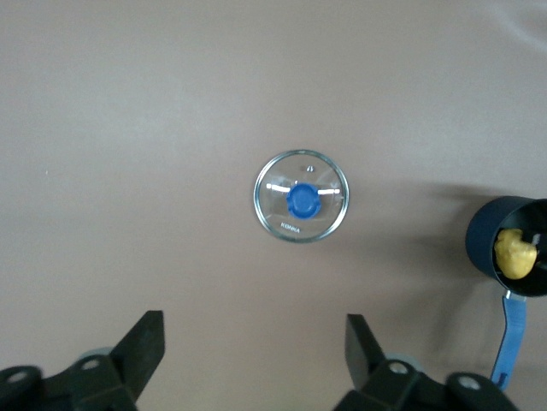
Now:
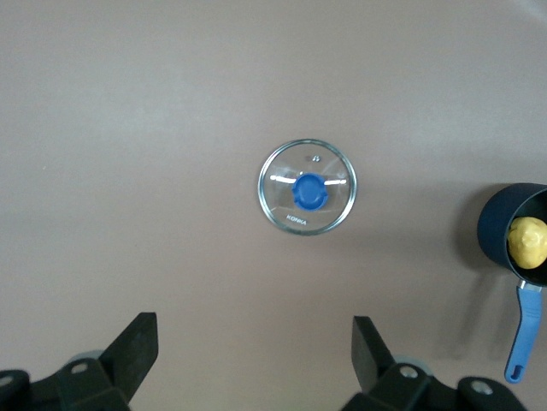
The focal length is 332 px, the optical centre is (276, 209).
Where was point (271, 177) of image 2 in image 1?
[267, 186]
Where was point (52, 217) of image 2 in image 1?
[52, 221]
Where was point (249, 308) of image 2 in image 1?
[243, 313]
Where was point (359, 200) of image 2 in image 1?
[351, 209]
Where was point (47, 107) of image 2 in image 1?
[51, 114]
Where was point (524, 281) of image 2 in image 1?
[509, 291]
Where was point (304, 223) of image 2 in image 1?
[298, 230]
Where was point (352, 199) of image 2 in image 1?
[344, 208]
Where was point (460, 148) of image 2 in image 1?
[449, 161]
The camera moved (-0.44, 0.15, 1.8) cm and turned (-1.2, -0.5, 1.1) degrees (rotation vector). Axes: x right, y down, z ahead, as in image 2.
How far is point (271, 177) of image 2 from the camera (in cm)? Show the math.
Same point in image 1: (267, 186)
Lens distortion: small
Without the rotation = (267, 186) rotated by (1.2, 0.5, -1.1) degrees = (269, 179)
Disparity in x = 269 - 271 = -2 px, too small to triangulate
Estimated depth: about 58.8 cm
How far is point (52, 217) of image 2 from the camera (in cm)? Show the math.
Same point in image 1: (52, 221)
Lens distortion: small
Without the rotation = (52, 221) rotated by (1.2, 0.5, -1.1) degrees = (57, 218)
Disparity in x = 57 - 52 = 5 px, too small to triangulate
Estimated depth: about 59.7 cm
